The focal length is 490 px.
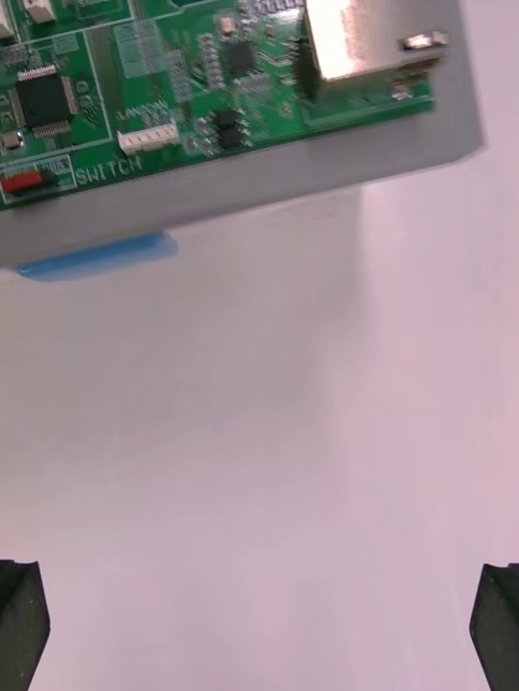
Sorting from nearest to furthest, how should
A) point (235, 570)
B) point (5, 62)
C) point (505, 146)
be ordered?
point (5, 62) < point (505, 146) < point (235, 570)

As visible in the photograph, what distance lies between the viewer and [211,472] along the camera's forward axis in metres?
0.265

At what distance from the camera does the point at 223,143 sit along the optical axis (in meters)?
0.104

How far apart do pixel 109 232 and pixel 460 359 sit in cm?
20.9

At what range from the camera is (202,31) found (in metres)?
0.102

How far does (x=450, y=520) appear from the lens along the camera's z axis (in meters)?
0.268

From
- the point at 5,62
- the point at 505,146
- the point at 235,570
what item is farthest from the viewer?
the point at 235,570

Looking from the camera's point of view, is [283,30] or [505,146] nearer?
[283,30]

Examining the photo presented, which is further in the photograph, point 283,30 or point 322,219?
point 322,219

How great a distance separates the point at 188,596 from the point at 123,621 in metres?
0.040

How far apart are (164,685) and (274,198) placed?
0.947 ft

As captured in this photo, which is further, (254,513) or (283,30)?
(254,513)

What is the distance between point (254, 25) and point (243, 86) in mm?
13

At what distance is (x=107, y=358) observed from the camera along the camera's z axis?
0.257 meters

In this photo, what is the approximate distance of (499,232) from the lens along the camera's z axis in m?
0.252

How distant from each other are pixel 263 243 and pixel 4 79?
160 millimetres

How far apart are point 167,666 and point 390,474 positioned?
0.167m

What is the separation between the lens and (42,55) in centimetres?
10.2

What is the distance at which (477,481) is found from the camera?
0.870 feet

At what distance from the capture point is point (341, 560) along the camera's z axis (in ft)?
0.890

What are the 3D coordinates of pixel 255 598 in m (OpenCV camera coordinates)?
(-0.002, 0.142, 0.273)

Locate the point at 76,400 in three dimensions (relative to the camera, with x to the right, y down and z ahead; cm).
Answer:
(-9.7, 2.9, 26.0)

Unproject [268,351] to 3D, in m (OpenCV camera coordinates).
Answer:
(0.005, 0.003, 0.258)
